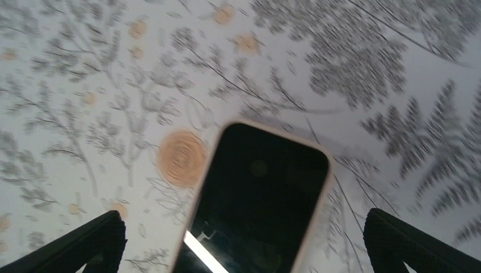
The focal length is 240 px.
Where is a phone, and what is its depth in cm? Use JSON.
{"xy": [268, 178], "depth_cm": 15.7}
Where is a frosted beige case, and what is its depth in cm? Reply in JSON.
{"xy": [285, 135], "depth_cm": 15.8}
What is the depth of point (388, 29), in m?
0.15
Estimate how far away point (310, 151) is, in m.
0.15
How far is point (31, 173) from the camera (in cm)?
20.5
